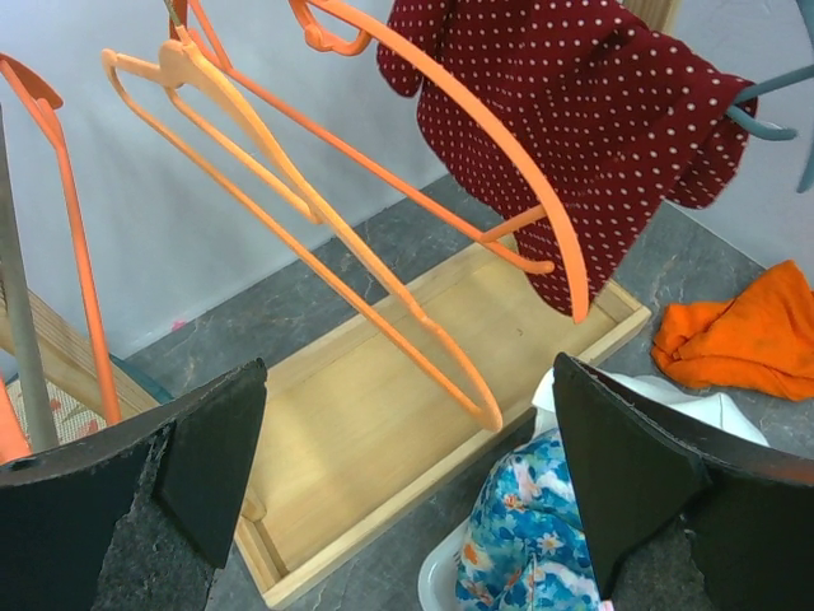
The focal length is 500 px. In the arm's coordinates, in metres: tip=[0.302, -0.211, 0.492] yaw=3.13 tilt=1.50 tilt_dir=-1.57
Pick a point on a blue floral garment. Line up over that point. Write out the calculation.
Blue floral garment: pixel (518, 516)
Going straight down, the gripper lands at: (433, 566)
Offset right in the image ≈ 0.075 m
Offset up in the image ≈ 0.032 m
Image right, in the arm's axes = (cos(yaw), sin(yaw)) = (cos(3.13), sin(3.13)) = (-1.000, 0.012)
Image up, in the arm's axes = (-sin(yaw), cos(yaw)) = (-0.012, -1.000)
Move = offset right × image right + offset up × image up = 0.075 × (-1.000, 0.012) + 0.032 × (-0.012, -1.000) = (-0.075, -0.031) m
New position = tip + move = (0.302, -0.211) + (-0.075, -0.031) = (0.227, -0.242) m
Length of the move = √((-0.075)² + (-0.031)²) = 0.081 m
Lined up before moving (within 0.02 m)? 0.081 ≥ 0.02, so no
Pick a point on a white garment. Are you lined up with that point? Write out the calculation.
White garment: pixel (716, 410)
Going straight down, the gripper lands at: (433, 566)
Offset right in the image ≈ 0.266 m
Offset up in the image ≈ 0.117 m
Image right, in the arm's axes = (cos(yaw), sin(yaw)) = (cos(3.13), sin(3.13)) = (-1.000, 0.012)
Image up, in the arm's axes = (-sin(yaw), cos(yaw)) = (-0.012, -1.000)
Move = offset right × image right + offset up × image up = 0.266 × (-1.000, 0.012) + 0.117 × (-0.012, -1.000) = (-0.267, -0.114) m
New position = tip + move = (0.302, -0.211) + (-0.267, -0.114) = (0.035, -0.325) m
Length of the move = √((-0.267)² + (-0.114)²) = 0.290 m
Lined up (within 0.02 m)? 0.290 ≥ 0.02, so no
